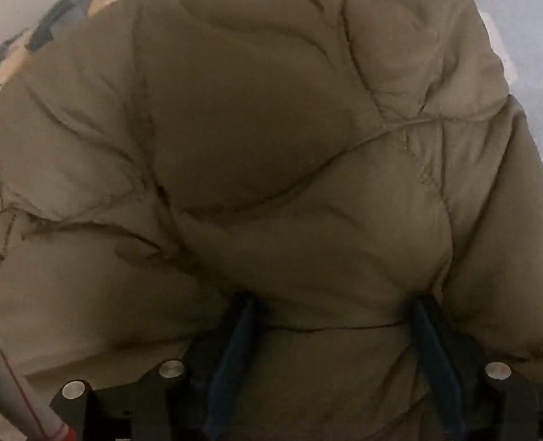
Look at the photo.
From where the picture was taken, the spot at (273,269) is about 0.110 meters away.
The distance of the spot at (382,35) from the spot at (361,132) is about 0.036 meters.
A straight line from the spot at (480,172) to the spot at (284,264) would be 0.074 meters long.
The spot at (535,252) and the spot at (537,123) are 0.124 meters apart.
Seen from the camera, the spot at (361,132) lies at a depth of 0.102 meters.
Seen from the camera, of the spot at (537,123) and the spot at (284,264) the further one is the spot at (537,123).
